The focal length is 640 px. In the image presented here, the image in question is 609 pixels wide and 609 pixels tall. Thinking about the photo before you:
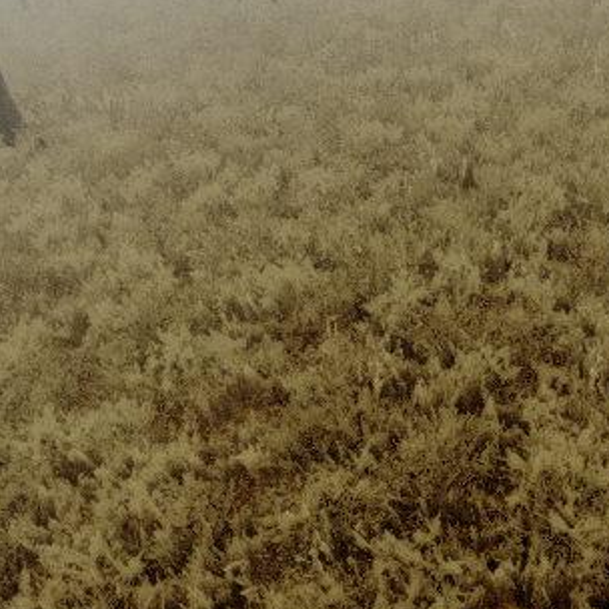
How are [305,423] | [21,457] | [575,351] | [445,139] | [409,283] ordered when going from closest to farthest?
1. [305,423]
2. [575,351]
3. [21,457]
4. [409,283]
5. [445,139]

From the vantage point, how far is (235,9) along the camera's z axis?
1721cm

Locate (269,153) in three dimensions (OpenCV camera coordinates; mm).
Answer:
(-402, -1950, 8398)

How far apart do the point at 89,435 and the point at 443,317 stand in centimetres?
258

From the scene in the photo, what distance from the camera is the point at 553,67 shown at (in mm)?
8708

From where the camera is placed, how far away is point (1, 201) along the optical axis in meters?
7.96

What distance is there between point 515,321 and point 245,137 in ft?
18.0

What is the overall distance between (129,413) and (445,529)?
233cm

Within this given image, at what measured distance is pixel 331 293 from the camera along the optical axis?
4834 millimetres

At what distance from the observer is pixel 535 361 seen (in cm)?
446

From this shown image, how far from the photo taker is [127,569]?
3400 mm

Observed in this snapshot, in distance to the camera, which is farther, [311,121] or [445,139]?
[311,121]

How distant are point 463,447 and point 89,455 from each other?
8.50 feet

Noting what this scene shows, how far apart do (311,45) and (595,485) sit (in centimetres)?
1148

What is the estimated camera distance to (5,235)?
772cm

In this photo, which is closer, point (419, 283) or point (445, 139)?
point (419, 283)

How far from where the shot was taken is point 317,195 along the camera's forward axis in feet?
23.1

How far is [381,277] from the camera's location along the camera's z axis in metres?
5.42

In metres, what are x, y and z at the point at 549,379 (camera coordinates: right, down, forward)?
(1.63, 0.49, 4.05)

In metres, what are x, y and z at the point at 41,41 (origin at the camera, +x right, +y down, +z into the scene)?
(-6.83, -6.98, 18.03)

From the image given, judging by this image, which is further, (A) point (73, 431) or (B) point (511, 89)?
(B) point (511, 89)

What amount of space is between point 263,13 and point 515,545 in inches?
622

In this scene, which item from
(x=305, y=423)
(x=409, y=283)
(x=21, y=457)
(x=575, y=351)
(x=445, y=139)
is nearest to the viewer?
(x=305, y=423)
